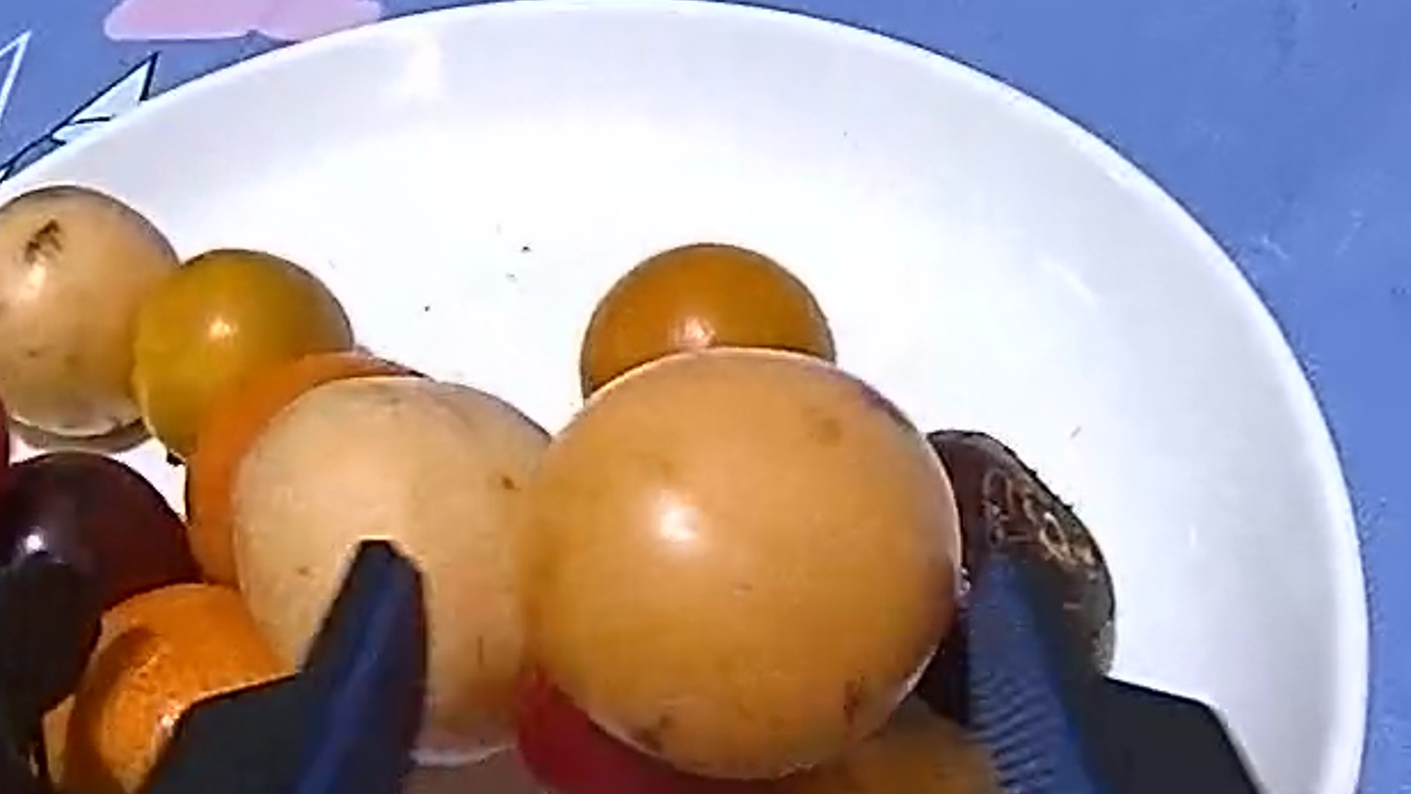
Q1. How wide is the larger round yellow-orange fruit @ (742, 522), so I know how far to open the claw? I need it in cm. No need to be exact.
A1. 4 cm.

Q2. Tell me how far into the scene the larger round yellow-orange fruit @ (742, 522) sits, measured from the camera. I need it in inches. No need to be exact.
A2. 4 in.

